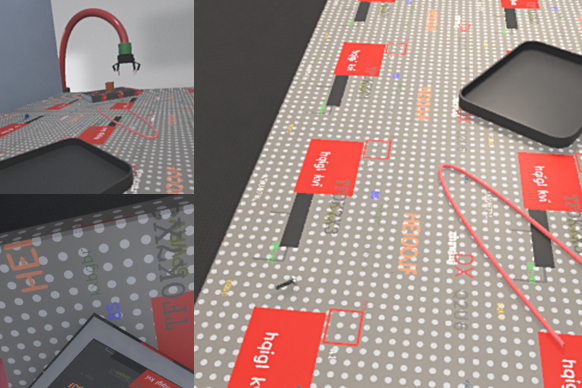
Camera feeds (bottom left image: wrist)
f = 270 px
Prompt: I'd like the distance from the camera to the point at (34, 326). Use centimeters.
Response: 19.1 cm

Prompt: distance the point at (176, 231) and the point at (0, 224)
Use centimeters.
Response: 85.0 cm

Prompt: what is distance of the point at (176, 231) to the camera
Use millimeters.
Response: 154 mm

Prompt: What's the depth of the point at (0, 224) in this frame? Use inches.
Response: 35.4 in

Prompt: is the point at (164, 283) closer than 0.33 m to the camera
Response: Yes

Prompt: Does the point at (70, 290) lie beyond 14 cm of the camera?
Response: Yes

